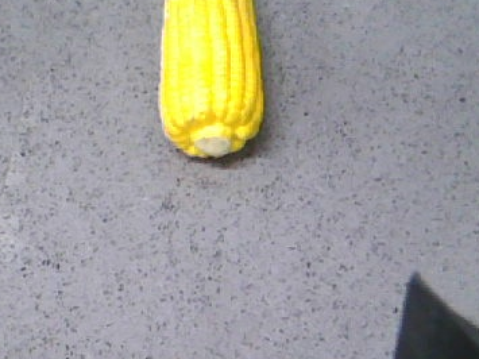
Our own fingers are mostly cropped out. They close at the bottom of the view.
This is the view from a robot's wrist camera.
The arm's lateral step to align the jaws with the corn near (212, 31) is 1.7 centimetres right.
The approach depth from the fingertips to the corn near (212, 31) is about 23.4 centimetres.
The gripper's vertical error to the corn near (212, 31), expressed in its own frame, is 2.0 centimetres up.
